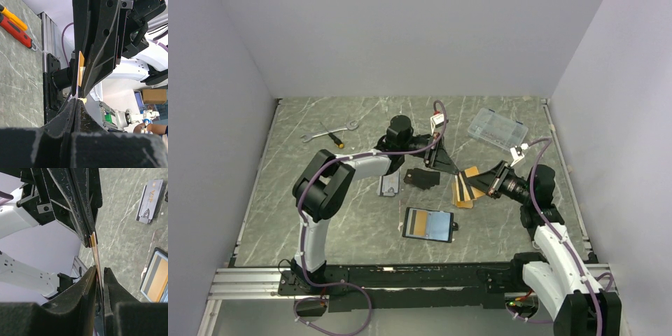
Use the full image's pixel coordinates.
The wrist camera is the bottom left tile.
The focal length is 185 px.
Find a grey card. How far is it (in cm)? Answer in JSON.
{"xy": [150, 201], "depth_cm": 41.0}
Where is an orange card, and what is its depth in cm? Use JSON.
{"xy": [160, 277], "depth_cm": 34.7}
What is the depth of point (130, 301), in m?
0.079
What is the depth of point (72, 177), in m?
0.168
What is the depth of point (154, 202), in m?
0.397
